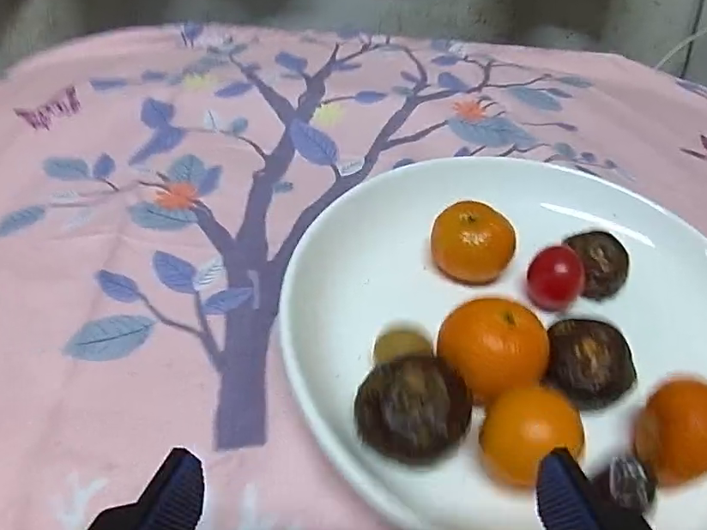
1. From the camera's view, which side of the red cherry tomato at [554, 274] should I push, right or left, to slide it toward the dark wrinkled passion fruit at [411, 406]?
right
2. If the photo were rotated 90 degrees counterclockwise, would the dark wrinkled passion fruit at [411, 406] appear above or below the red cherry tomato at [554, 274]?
below
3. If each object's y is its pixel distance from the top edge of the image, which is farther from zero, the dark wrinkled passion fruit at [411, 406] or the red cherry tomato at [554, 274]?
the dark wrinkled passion fruit
